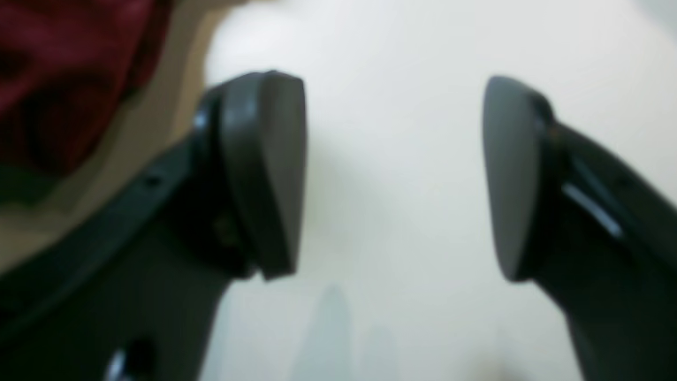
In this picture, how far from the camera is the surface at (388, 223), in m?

About 0.200 m

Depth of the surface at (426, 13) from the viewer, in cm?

About 21.0 cm

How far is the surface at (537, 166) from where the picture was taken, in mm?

About 79 mm

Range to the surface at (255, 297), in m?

About 0.203 m

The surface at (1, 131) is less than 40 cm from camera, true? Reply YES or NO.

YES

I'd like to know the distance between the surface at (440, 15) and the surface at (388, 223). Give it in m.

About 0.096 m

